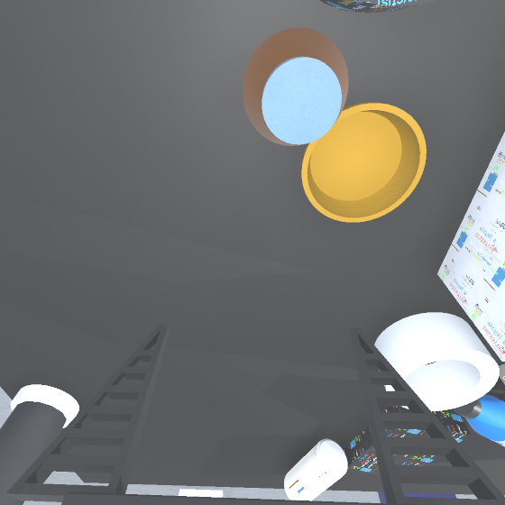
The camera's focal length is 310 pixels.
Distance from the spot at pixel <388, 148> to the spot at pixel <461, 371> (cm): 27.4
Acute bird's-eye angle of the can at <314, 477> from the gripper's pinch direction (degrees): 69
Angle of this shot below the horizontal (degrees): 56
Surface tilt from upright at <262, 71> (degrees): 27
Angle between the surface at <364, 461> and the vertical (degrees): 90
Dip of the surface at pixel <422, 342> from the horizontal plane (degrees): 90
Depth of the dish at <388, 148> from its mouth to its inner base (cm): 2.3
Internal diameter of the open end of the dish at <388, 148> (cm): 8.0
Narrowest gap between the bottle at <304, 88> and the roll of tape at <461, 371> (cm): 24.7
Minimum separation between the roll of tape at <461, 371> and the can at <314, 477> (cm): 18.4
